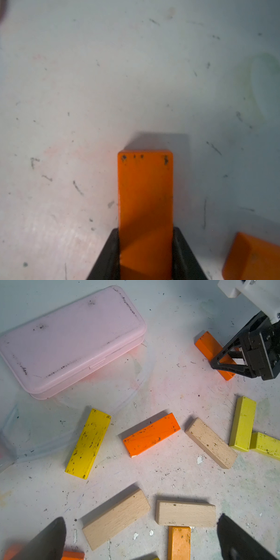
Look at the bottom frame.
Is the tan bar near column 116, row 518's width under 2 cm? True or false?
false
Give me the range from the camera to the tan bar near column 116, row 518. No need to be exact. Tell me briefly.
Along the camera's viewing axis, the tan bar near column 116, row 518 is 21 cm out.
